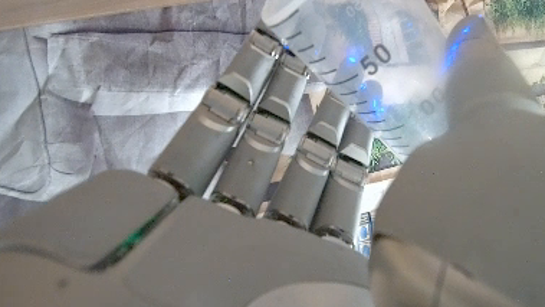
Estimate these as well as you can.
What depth would a depth sensor at the camera report for pixel [112, 160]? 51.2 centimetres
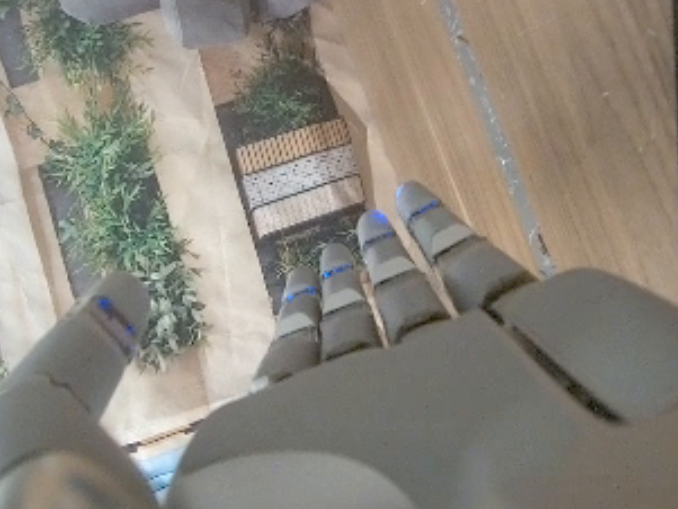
What depth would a depth sensor at the camera report for pixel [201, 131]? 50.5 centimetres
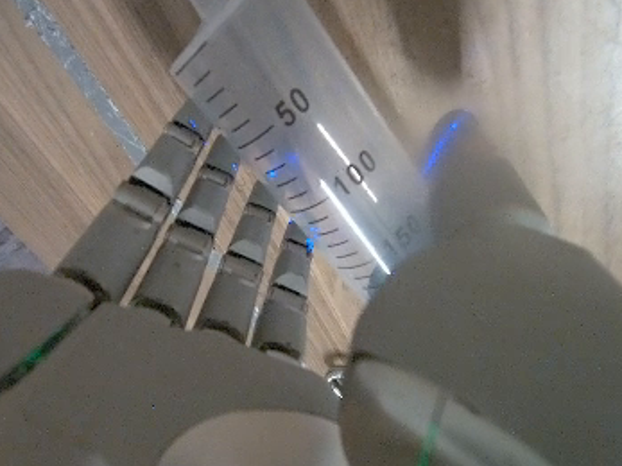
What depth would a depth sensor at the camera report for pixel [585, 83]? 14.0 centimetres
